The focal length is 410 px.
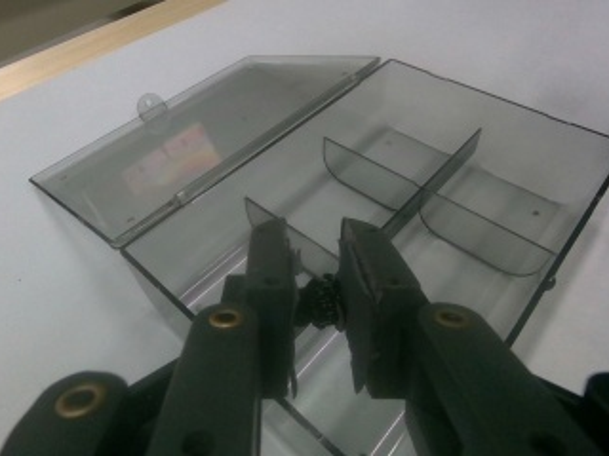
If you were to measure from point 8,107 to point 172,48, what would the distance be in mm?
135

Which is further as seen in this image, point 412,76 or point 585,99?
point 585,99

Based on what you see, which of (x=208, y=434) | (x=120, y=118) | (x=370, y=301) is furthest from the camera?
(x=120, y=118)

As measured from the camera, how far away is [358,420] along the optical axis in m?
0.155

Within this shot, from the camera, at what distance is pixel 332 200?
0.742 ft

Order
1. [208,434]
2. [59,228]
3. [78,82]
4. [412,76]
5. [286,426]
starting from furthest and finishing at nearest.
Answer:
[78,82] → [412,76] → [59,228] → [286,426] → [208,434]

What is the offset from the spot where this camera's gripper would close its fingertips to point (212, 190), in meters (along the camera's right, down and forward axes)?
(-0.040, -0.024, 0.061)

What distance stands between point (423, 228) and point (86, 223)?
0.176 meters

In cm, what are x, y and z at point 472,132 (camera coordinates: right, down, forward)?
(9.3, -5.4, 23.7)

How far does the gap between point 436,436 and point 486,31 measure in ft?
1.228

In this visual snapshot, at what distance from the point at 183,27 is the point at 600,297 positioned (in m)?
0.363

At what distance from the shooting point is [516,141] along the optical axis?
227 millimetres

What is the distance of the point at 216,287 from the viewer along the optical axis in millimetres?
189

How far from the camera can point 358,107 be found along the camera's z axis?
246 millimetres

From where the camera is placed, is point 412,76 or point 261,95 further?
point 261,95

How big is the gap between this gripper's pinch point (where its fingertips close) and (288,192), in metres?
0.116

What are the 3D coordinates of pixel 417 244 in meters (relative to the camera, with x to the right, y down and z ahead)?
(0.055, 0.008, 0.208)

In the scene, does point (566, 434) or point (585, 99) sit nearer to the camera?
point (566, 434)

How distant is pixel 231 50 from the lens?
338 millimetres

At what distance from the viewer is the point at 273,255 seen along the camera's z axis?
9.0cm

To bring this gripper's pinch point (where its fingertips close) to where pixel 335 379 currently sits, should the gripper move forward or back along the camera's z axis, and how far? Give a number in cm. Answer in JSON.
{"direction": "forward", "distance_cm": 5.1}

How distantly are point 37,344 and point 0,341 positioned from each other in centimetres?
1.7

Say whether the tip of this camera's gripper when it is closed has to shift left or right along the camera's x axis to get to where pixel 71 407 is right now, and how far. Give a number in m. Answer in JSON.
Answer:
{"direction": "left", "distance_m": 0.033}

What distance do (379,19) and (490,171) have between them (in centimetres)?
20.4

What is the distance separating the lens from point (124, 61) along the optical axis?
32.6 cm

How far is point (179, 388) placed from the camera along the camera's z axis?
0.055 m

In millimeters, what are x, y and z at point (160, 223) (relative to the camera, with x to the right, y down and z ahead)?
(-57, -2, 159)
